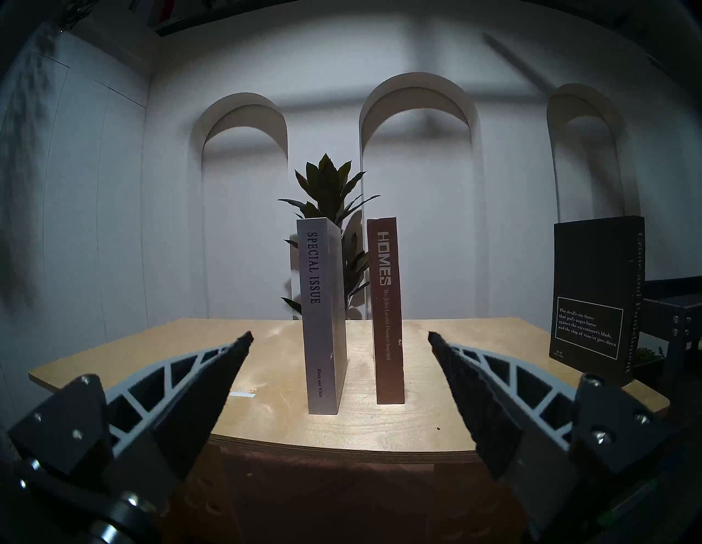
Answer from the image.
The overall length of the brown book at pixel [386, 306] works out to 26.9 cm.
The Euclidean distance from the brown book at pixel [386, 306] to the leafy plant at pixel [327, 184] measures 119.7 cm.
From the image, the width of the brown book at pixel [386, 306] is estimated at 4.1 cm.
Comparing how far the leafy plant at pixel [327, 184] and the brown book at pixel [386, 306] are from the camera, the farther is the leafy plant.
